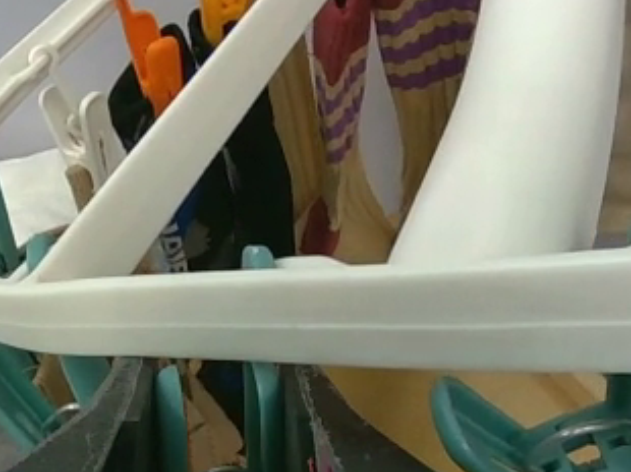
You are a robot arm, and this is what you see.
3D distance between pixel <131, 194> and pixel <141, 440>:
3.1 in.
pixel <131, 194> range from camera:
6.7 in.
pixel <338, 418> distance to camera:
4.2 in.
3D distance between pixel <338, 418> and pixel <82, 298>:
2.1 in.
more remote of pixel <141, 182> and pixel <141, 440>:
Pixel <141, 182>.
